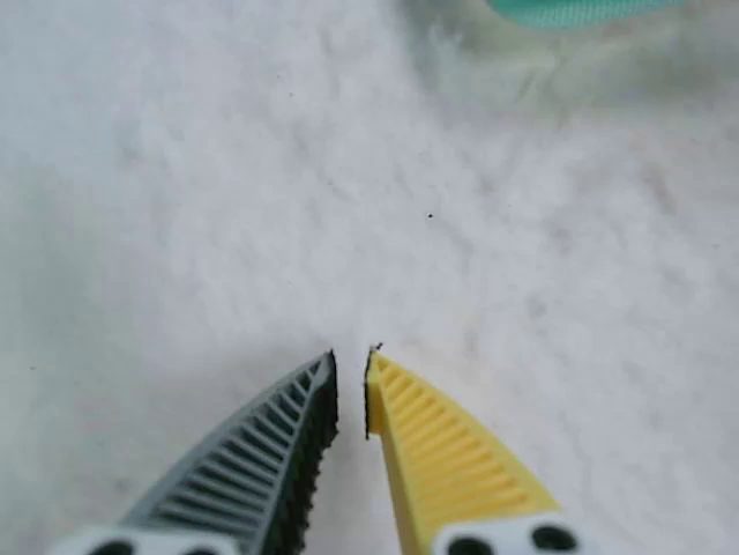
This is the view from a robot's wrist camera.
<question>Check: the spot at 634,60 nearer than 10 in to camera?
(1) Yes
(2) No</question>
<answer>1</answer>
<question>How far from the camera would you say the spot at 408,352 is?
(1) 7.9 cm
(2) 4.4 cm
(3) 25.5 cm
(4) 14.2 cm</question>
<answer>4</answer>
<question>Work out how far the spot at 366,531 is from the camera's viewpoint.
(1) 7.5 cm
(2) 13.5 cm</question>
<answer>2</answer>
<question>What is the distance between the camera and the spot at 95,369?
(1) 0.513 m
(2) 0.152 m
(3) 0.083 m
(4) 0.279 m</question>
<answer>2</answer>
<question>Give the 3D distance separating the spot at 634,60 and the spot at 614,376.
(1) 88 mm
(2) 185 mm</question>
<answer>1</answer>
